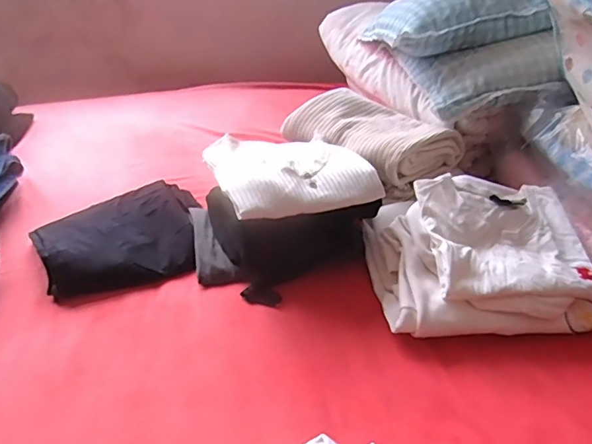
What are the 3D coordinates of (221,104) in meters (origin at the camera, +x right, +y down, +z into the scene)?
(-0.182, -0.289, 1.255)

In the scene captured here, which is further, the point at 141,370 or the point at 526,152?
the point at 526,152

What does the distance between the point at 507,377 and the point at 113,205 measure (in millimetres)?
691

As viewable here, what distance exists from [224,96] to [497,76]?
68.2cm

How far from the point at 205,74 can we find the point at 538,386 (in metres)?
1.296

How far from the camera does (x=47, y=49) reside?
1391 millimetres

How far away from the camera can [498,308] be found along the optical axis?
2.183 ft

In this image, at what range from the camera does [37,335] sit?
687 millimetres

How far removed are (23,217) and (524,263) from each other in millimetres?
809

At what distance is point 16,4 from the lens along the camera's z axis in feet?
4.316

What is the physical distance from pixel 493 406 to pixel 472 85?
0.520 metres

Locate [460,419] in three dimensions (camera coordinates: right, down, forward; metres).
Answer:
(0.195, 0.234, 0.588)

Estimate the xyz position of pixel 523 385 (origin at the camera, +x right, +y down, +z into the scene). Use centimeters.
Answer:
(28.9, 20.7, 62.5)

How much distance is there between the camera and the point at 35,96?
1.443 metres

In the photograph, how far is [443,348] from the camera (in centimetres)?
66.1

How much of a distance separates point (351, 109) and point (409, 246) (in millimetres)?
347

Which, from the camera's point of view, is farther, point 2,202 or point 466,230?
point 2,202

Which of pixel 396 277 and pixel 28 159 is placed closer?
pixel 396 277

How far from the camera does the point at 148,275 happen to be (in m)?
0.781

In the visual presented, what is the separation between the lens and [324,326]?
0.696 metres

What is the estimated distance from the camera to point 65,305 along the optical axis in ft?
2.392

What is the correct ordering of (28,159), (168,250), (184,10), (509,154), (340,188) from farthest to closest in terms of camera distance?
1. (184,10)
2. (28,159)
3. (509,154)
4. (168,250)
5. (340,188)

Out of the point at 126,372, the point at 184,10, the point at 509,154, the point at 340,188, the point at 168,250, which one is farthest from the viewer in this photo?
the point at 184,10
